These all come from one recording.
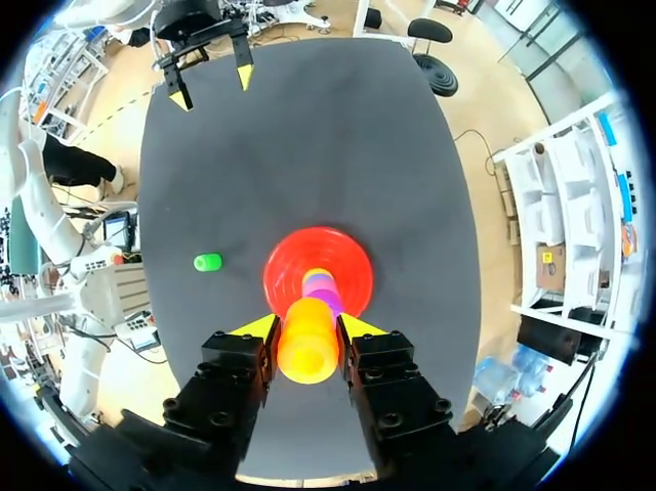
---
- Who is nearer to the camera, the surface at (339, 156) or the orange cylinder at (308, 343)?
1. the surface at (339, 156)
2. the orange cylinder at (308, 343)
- 2
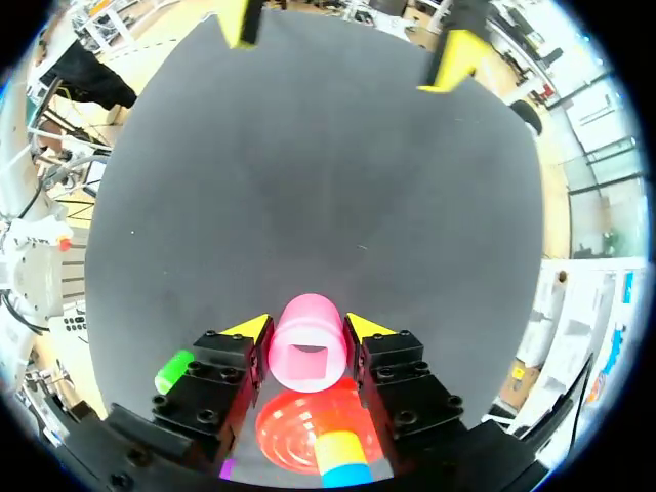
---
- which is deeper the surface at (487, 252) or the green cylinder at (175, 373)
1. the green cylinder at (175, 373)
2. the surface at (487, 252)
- 2
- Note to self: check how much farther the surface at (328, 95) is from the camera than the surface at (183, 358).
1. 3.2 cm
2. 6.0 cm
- 1
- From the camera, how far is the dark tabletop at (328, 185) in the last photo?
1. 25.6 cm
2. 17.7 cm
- 2
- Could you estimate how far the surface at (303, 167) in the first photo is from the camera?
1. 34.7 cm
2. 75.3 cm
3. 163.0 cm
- 1
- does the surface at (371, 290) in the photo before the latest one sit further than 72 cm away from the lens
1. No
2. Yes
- 1
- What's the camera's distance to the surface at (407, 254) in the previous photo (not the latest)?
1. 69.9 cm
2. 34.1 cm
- 2
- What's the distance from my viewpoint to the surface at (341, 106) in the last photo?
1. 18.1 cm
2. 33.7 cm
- 1
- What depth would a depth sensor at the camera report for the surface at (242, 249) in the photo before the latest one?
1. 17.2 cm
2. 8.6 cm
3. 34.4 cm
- 3
